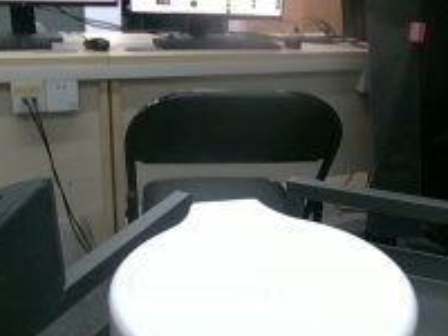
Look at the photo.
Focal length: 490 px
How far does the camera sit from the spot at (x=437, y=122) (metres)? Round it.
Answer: Estimated at 1.50 m.
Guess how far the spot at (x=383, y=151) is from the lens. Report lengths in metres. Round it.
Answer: It's about 1.56 m away.
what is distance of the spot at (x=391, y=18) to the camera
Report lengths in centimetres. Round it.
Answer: Approximately 146 cm.
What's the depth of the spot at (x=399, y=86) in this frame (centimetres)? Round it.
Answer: Its depth is about 148 cm.
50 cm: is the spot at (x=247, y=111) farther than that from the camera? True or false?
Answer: true
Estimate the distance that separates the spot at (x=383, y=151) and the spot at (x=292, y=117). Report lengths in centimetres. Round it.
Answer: I'd say 64 cm.
